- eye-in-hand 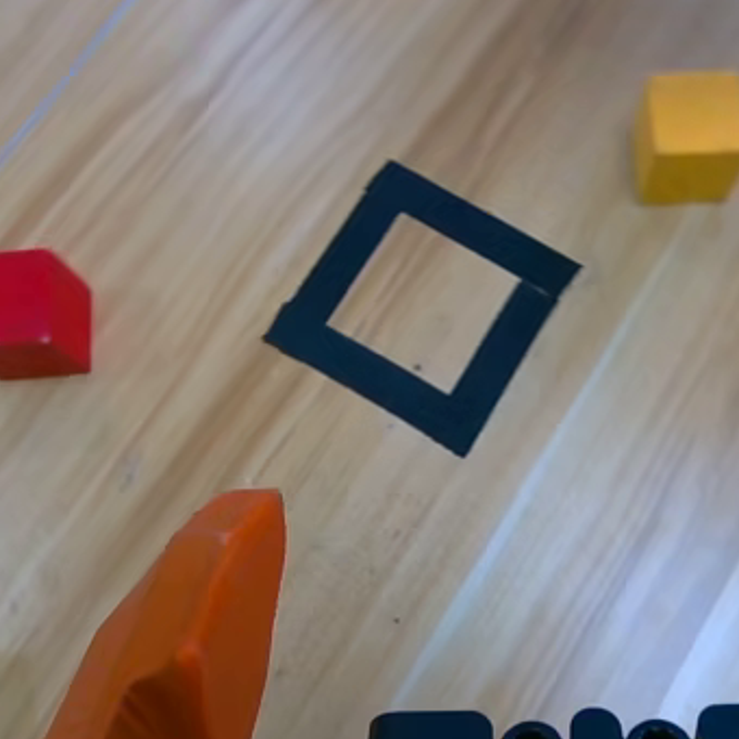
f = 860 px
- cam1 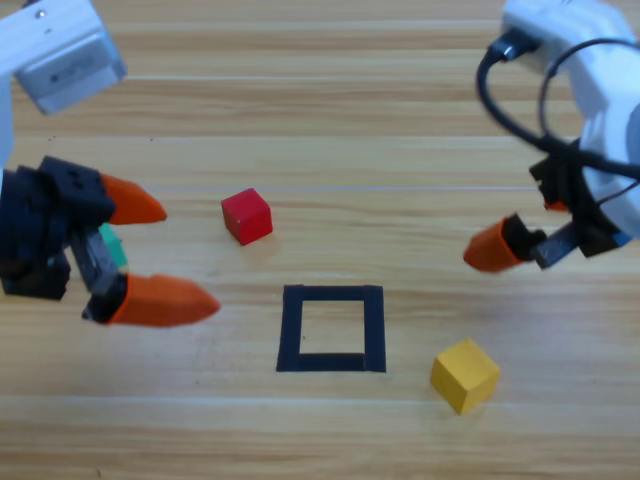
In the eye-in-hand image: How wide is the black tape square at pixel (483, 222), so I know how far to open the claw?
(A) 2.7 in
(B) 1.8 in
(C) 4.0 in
C
